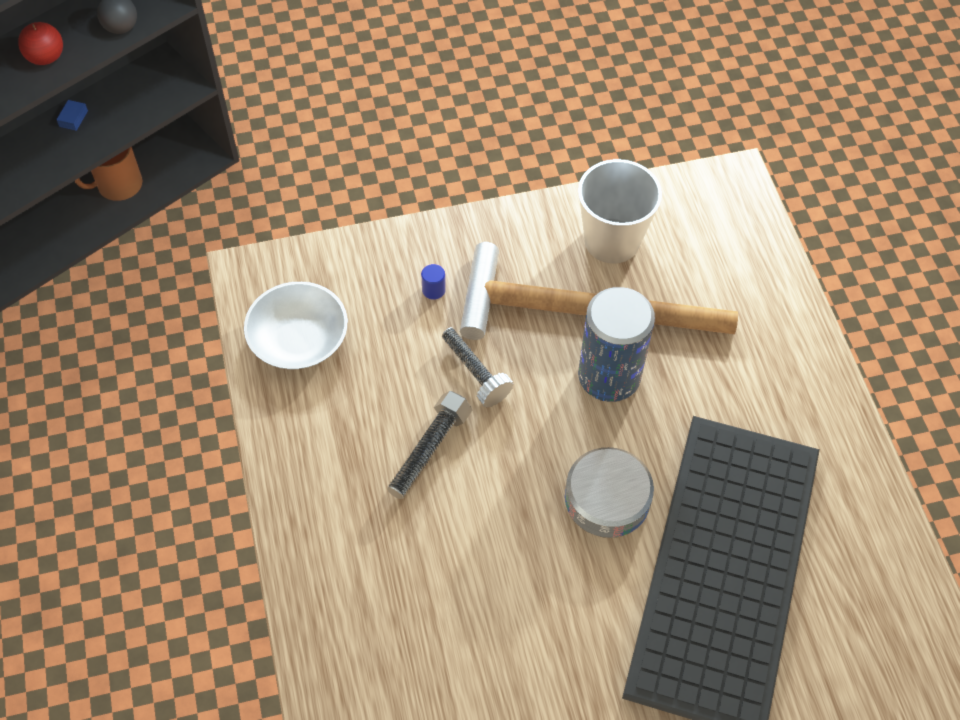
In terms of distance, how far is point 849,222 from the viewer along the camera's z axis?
258.2 cm

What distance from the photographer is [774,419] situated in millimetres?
1313

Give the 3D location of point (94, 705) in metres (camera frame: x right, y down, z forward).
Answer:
(-0.625, 0.561, 2.068)

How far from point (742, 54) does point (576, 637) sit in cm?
193.8

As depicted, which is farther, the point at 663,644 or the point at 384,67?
the point at 384,67

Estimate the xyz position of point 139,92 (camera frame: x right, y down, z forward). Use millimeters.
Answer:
(-655, -515, 2453)

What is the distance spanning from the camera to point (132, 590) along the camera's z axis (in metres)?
2.169

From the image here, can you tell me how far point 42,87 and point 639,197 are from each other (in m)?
1.242

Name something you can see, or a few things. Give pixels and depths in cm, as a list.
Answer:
- bowl (295, 325): 136.3 cm

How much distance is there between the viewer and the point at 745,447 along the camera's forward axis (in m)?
1.277

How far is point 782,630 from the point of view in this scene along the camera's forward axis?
1183mm

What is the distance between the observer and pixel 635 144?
8.802ft

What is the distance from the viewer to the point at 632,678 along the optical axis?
1.159m

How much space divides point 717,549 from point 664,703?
16.0 cm

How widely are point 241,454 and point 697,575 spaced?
46.7 cm

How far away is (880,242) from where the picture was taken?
2557 millimetres

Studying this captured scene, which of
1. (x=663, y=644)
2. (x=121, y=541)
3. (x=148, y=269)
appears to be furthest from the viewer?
(x=148, y=269)

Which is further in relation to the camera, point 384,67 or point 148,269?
point 384,67
